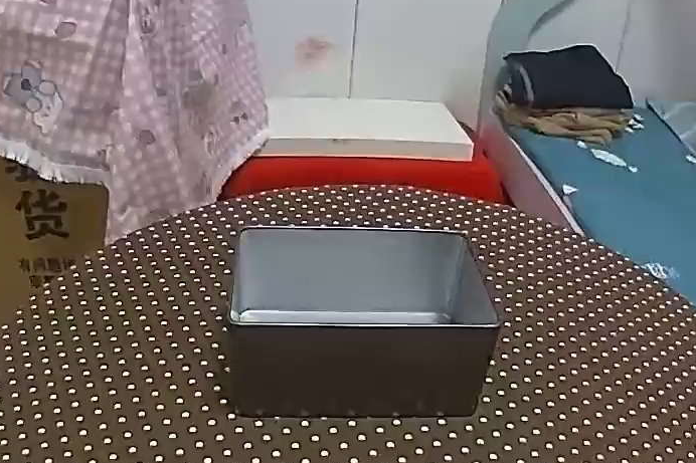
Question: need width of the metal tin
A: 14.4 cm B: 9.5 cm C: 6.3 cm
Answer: A

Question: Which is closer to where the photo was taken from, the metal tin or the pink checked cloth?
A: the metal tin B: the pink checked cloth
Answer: A

